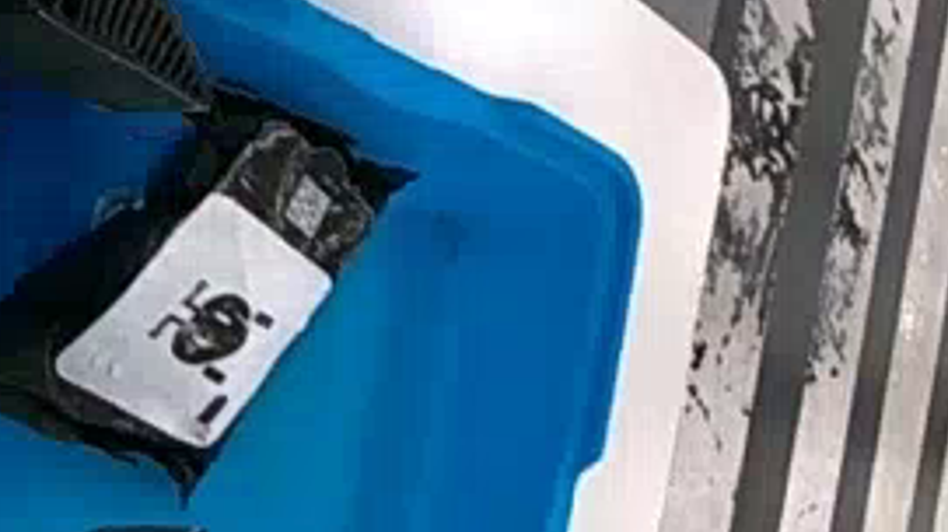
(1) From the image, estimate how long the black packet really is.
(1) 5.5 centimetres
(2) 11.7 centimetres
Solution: (2)
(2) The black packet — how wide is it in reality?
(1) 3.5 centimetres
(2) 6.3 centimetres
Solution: (2)
